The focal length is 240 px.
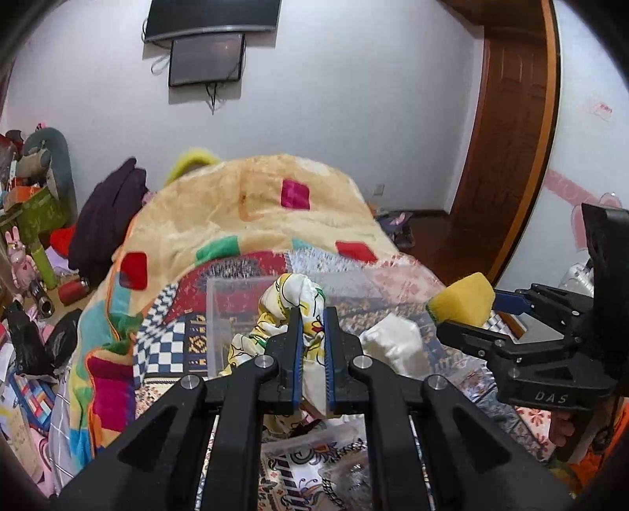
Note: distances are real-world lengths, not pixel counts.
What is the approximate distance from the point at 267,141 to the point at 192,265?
1082 millimetres

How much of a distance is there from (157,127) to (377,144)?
1413mm

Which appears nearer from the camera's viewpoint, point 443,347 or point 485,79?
point 443,347

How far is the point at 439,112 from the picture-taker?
1496 millimetres

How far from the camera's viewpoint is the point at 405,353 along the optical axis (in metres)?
0.215

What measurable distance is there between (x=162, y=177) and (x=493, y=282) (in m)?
1.999

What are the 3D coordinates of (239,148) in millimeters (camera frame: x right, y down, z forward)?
(-442, -610, 1263)

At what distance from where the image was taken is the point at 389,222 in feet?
4.601

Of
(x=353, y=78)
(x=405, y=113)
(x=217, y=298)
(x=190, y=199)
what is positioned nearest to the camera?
(x=217, y=298)

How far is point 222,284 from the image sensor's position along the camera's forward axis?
0.706 ft

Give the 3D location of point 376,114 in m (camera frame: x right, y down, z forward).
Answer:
(0.406, -0.929, 1.391)

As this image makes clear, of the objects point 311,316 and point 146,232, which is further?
point 146,232

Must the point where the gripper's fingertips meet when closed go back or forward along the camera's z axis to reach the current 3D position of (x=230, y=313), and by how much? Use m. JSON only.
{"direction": "forward", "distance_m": 0.115}

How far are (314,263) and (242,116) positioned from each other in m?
1.146

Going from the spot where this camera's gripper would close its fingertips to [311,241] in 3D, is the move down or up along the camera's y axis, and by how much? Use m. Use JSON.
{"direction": "up", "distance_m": 0.061}

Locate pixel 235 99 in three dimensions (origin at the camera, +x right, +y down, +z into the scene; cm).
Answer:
(-43.8, -85.1, 108.2)

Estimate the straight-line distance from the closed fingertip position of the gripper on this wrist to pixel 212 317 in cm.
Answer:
9.6

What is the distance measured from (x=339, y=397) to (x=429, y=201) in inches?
89.25

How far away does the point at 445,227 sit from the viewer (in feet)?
6.542

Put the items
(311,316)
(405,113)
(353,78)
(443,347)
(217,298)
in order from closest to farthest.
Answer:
(311,316), (217,298), (443,347), (353,78), (405,113)

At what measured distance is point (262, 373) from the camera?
7.1 centimetres

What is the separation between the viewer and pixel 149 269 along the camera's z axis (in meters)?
0.448

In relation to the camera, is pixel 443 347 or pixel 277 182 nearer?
pixel 443 347

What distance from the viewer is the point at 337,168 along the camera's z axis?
1.545 metres

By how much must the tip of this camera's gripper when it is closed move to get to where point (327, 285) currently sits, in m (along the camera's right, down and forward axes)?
(0.014, 0.001, 0.141)

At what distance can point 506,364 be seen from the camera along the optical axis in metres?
0.086

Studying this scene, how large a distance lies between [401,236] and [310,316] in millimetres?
1524
